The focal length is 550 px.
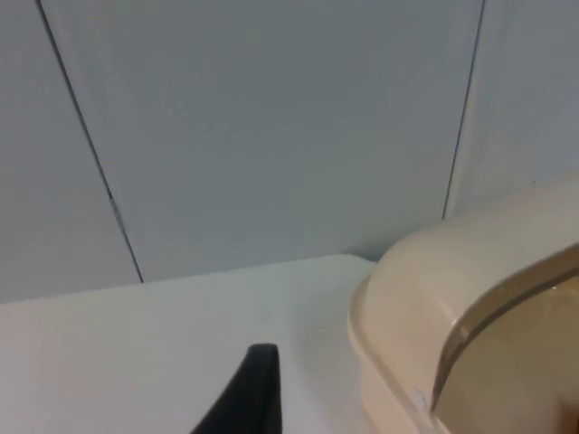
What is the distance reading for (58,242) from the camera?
65.2 centimetres

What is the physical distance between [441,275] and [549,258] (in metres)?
0.07

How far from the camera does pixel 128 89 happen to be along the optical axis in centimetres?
53.2

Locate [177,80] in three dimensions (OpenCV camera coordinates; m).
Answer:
(-0.111, -0.140, 0.535)

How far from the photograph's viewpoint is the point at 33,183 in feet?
1.93

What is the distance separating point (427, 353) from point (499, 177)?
1.225 ft

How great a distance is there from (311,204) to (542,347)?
30.5 cm

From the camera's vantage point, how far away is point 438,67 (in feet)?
1.89

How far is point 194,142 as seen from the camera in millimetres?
588

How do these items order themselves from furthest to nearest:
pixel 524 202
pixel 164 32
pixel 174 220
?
pixel 174 220 > pixel 164 32 > pixel 524 202

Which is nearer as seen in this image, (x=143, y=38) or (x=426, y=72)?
(x=143, y=38)

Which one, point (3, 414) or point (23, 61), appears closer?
point (23, 61)

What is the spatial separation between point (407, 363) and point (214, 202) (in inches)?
12.41

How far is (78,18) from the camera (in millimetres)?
478

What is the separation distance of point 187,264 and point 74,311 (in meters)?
0.15

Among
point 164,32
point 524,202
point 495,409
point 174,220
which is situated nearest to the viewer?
point 524,202

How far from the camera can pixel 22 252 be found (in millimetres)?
653

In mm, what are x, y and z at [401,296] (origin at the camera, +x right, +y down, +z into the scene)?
(85, 54, 435)

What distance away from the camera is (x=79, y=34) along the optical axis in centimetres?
48.8

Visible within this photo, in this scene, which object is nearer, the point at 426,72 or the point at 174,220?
the point at 426,72

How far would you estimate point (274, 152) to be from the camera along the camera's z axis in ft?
2.01

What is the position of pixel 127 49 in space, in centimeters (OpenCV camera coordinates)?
(-15.0, -16.0, 50.5)

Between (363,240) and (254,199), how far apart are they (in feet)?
0.56
